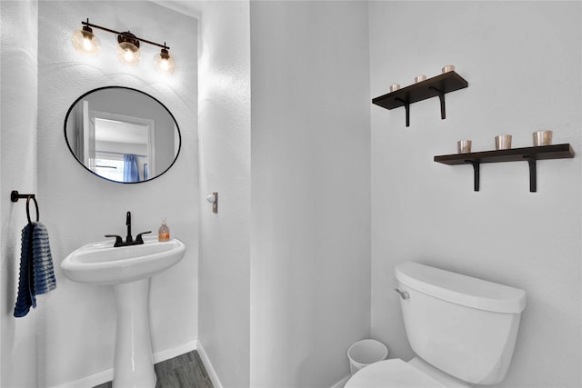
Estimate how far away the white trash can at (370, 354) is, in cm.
142.5
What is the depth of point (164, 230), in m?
1.53
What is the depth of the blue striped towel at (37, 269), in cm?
101.6
